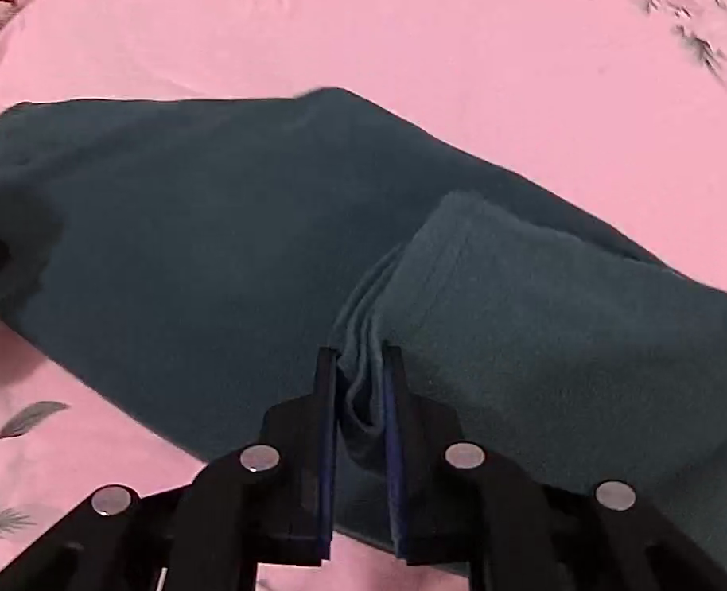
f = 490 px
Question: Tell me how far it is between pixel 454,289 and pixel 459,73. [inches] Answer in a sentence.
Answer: A straight line from pixel 454,289 to pixel 459,73 would be 5.8 in long.

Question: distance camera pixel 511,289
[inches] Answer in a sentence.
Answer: Relative to the camera, pixel 511,289 sits at a depth of 7.0 in.

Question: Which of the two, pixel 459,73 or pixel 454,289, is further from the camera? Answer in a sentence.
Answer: Between pixel 459,73 and pixel 454,289, the object deeper in the scene is pixel 459,73.

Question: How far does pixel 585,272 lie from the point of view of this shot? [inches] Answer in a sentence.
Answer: Seen from the camera, pixel 585,272 lies at a depth of 6.9 in.

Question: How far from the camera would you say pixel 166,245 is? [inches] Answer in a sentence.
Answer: The camera is separated from pixel 166,245 by 8.3 in.

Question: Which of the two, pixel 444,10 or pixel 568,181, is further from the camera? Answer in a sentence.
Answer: Depth comparison of pixel 444,10 and pixel 568,181: the farther is pixel 444,10.

